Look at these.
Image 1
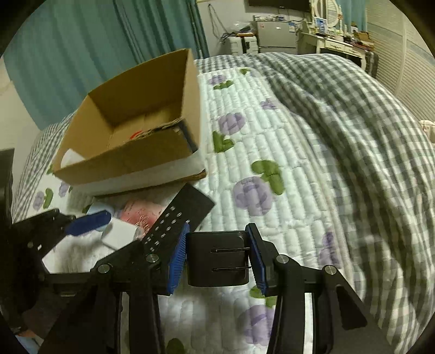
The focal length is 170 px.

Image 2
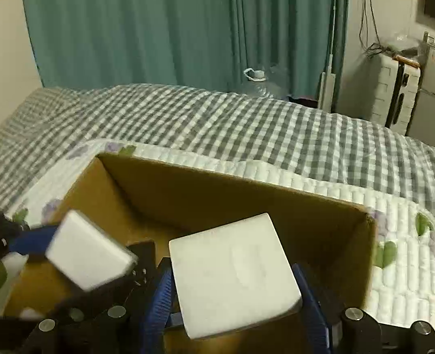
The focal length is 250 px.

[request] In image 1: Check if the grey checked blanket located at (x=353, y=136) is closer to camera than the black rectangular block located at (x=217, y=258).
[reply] no
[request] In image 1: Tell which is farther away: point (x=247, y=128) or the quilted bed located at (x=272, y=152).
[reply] Between point (x=247, y=128) and the quilted bed located at (x=272, y=152), the more distant from the lens is point (x=247, y=128).
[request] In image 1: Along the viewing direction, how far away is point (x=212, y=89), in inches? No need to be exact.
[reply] Point (x=212, y=89) is at a depth of 12 in.
